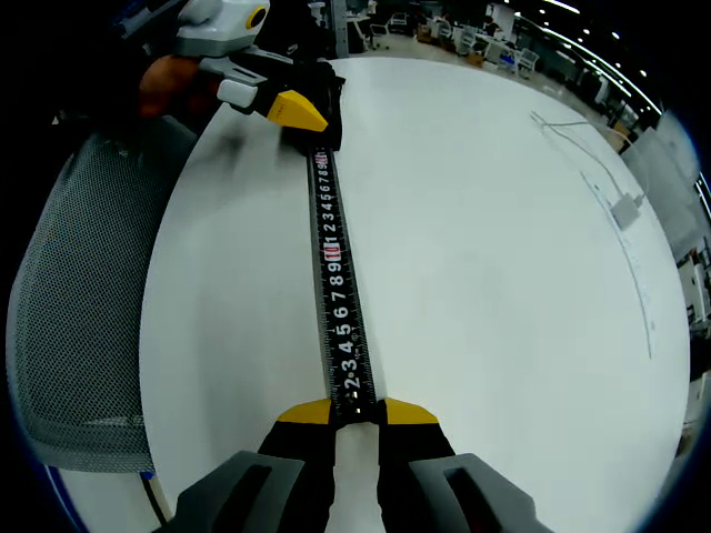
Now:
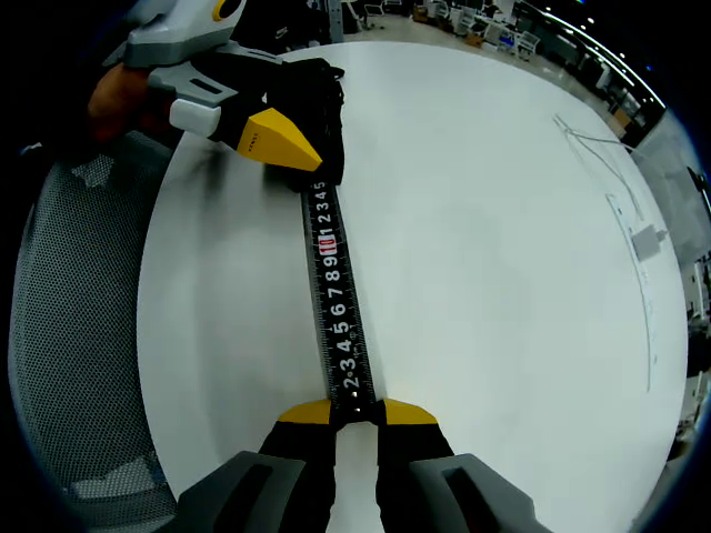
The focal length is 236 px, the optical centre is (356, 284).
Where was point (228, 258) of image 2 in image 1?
[245, 198]
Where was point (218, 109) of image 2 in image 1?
[255, 88]
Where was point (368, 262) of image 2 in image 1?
[354, 196]
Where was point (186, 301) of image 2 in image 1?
[203, 231]
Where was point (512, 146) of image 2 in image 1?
[483, 130]
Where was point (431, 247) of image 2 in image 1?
[405, 188]
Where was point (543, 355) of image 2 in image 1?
[519, 279]
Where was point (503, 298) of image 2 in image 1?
[470, 226]
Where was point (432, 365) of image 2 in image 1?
[408, 269]
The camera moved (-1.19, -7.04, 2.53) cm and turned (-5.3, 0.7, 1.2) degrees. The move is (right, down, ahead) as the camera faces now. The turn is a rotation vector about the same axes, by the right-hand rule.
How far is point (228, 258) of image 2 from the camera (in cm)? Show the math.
In image 1: (245, 198)
Lens distortion: too large to triangulate
Depth ≈ 14.5 cm
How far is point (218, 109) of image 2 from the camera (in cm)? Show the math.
In image 1: (255, 88)
Lens distortion: too large to triangulate
Depth ≈ 7.9 cm
